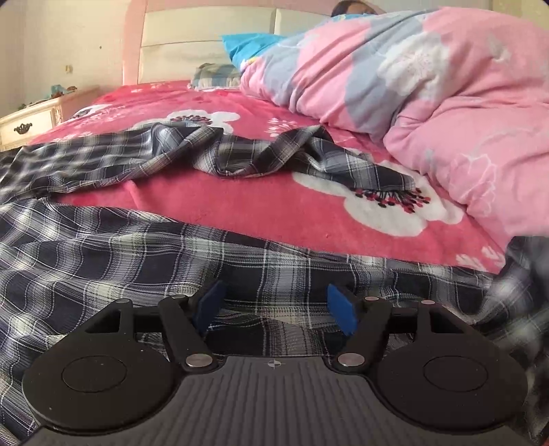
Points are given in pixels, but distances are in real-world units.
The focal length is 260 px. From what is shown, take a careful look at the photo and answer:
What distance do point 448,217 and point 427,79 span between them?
0.197m

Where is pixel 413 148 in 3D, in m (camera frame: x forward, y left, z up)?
(0.341, -0.210, 0.120)

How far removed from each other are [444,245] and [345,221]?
0.107 meters

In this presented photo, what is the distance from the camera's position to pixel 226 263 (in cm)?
16.0

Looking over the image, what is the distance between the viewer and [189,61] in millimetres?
924

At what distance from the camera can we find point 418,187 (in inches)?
12.46

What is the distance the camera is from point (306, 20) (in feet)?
2.901

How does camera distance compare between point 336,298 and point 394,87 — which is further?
point 394,87

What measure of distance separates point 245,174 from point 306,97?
0.299 m

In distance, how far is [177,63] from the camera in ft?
3.014

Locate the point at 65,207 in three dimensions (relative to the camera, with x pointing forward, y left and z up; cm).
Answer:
(19.0, 20.9, 1.9)

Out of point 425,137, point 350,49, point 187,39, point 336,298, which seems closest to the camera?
point 336,298

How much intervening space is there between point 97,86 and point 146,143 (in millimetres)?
1072

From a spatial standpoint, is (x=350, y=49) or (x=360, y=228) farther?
(x=350, y=49)

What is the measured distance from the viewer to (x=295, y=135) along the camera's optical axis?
1.014ft

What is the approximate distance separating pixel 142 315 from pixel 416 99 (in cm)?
41.2

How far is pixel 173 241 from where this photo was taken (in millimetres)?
170

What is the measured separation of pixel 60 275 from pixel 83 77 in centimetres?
143.3

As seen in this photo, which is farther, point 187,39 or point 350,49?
point 187,39

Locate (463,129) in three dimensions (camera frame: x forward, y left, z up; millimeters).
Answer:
(251, -243, 125)

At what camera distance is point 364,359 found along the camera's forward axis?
0.060 m

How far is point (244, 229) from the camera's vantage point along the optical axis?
0.693 feet

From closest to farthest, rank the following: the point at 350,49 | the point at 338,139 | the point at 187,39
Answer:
the point at 350,49 < the point at 338,139 < the point at 187,39
